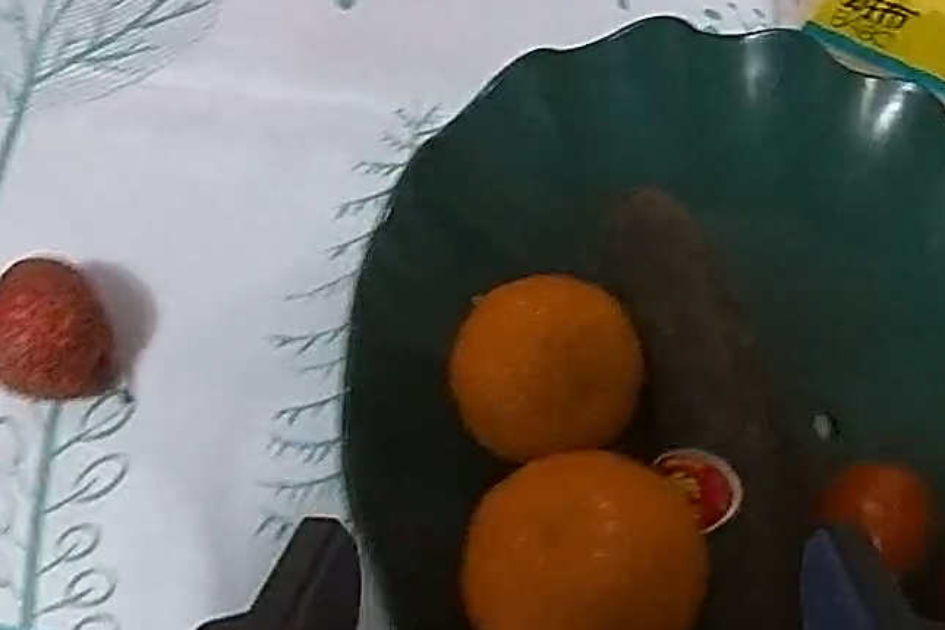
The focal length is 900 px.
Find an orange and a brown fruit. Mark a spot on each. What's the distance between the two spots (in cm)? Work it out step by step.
Orange: pixel (586, 563), depth ~ 15.3 cm
Brown fruit: pixel (41, 339), depth ~ 15.8 cm
Offset in the image plane ~ 11.5 cm
Depth offset = 15.8 - 15.3 = 0.5 cm
Distance = sqrt(offset in the image plane**2 + depth offset**2) = sqrt(11.5**2 + 0.5**2) = 11.5 cm
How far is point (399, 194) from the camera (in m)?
0.194
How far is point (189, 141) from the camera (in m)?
0.216
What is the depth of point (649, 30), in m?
0.243
